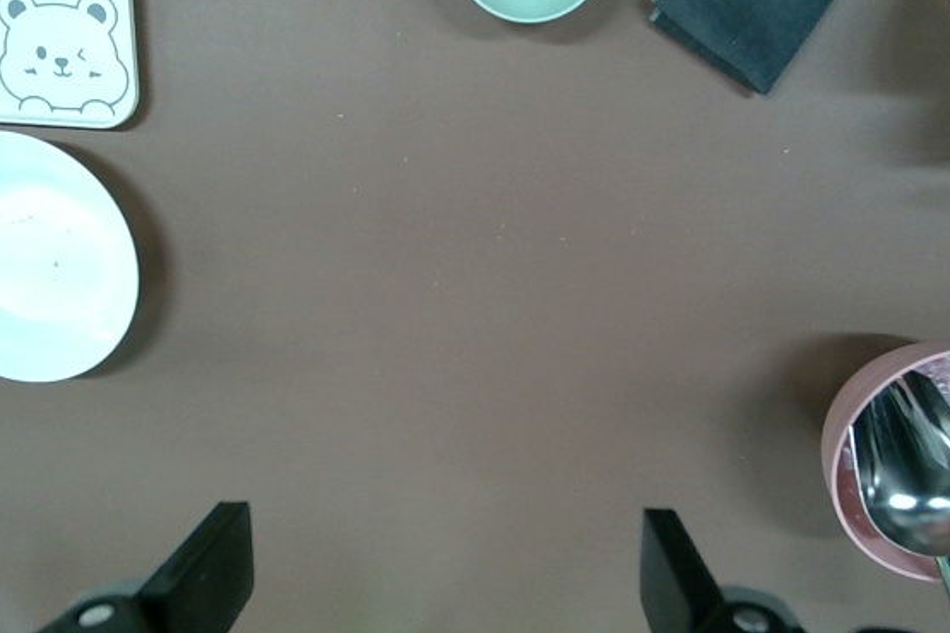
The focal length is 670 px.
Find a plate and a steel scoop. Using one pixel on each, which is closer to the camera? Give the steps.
Plate: pixel (40, 257), depth ≈ 60.8 cm
Steel scoop: pixel (930, 493), depth ≈ 52.7 cm
Compare the depths: 52.7 < 60.8
Closer to the camera: steel scoop
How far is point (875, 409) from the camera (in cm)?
53.7
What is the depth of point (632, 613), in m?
0.651
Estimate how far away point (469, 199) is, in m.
0.571
